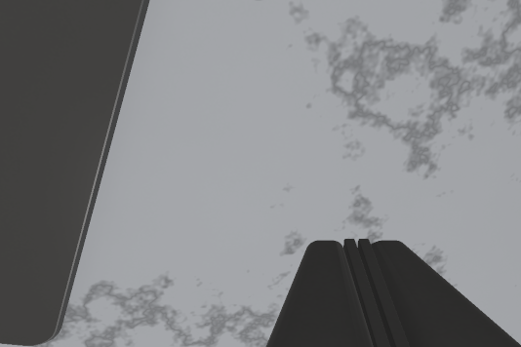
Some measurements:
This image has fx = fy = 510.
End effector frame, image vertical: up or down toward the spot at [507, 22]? Up
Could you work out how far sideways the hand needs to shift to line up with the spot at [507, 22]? Right: 5.8 centimetres
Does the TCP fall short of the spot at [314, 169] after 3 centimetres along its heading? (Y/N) Y
